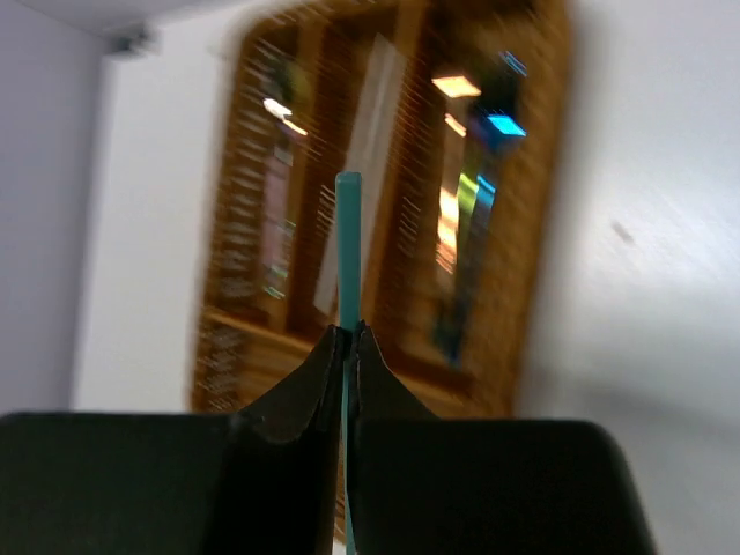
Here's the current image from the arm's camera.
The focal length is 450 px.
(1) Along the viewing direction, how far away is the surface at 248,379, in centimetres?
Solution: ~45.2 centimetres.
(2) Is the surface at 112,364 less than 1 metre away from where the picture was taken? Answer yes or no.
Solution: Yes.
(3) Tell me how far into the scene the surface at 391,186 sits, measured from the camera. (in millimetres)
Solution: ~326 millimetres.
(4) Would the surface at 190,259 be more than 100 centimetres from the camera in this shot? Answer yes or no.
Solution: No.
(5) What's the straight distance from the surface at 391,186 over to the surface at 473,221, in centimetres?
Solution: ~6.4 centimetres.
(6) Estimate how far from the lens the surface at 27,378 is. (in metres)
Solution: ~0.683 metres.
